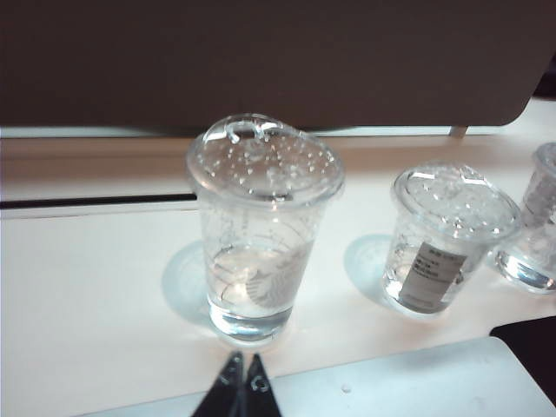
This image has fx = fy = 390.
the labelled neighbour at <447, 239> est. width:
8.3 cm
the labelled neighbour at <447, 239> end-to-end length:
12.6 cm
est. distance the labelled neighbour at <447, 239> to the lid at <265, 162>:
14.2 cm
the lid at <265, 162> camera depth:
23.1 cm
depth order the coffee cup at <263, 229> vs the labelled neighbour at <447, 239> - farther:
the labelled neighbour
